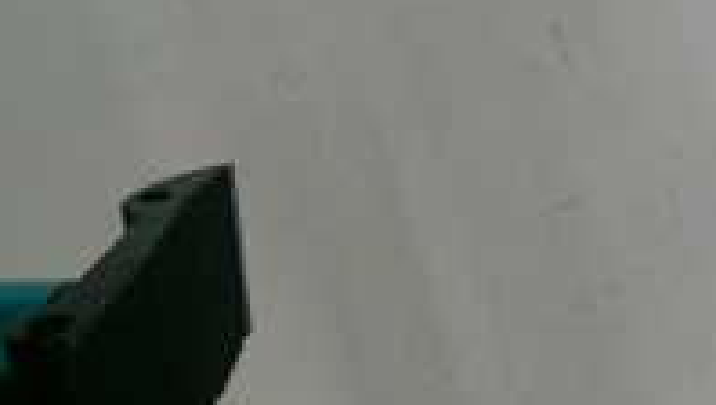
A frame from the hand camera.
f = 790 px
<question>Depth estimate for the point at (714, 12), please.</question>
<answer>8.0 inches</answer>
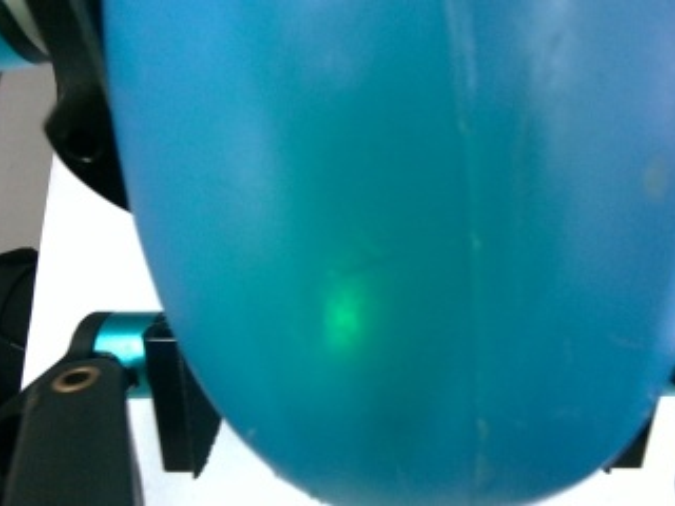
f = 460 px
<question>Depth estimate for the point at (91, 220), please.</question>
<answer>10.9 inches</answer>
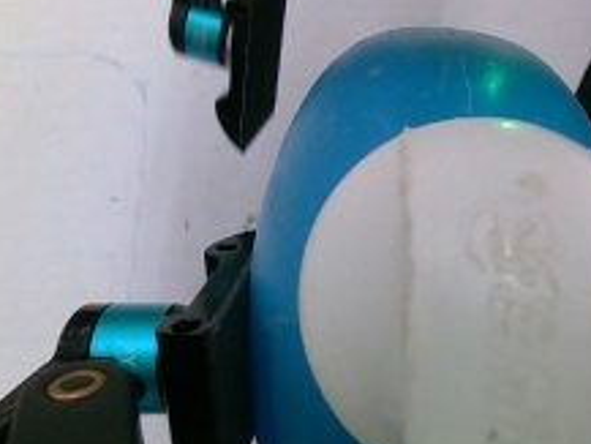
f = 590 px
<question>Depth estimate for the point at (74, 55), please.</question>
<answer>13.0 inches</answer>
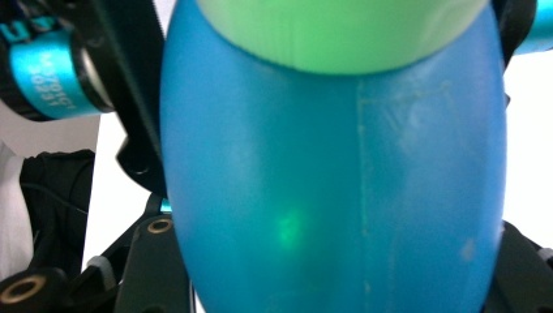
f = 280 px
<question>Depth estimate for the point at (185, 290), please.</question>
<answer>2.5 inches</answer>
